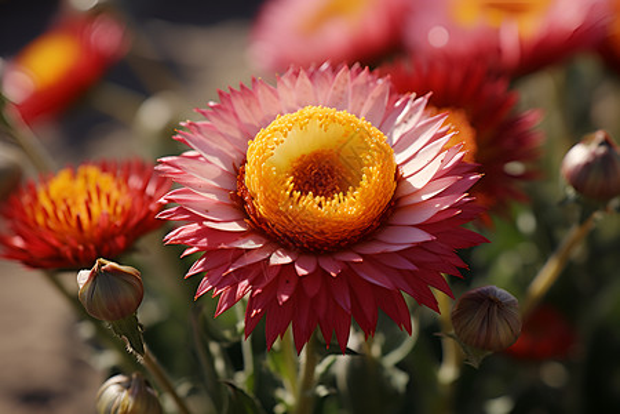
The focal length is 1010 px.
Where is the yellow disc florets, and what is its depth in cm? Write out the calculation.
Position in the image: (317, 178)
Edge pixels: (239, 192), (396, 164)
Apparent size = sqrt((396 - 239)^2 + (192 - 164)^2) = 159 px
Physical size ≈ 2.5 cm
Depth = focal length * physical size / apparent size = 1010 * 2.5 / 159 = 15.9 cm
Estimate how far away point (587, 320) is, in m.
0.230
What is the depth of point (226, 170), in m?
0.160
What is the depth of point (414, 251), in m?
0.147
